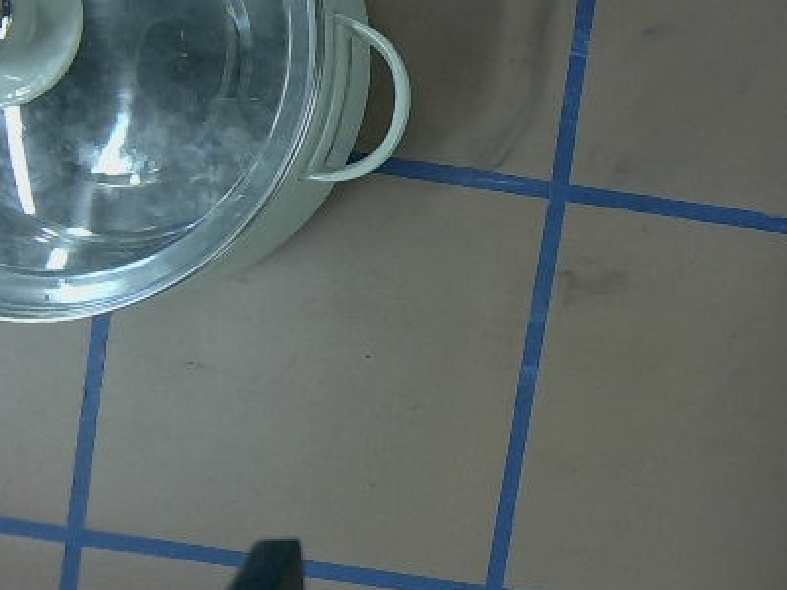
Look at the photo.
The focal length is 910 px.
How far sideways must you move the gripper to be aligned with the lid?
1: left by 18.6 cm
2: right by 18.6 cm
1
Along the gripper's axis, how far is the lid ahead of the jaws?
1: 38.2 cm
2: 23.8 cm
2
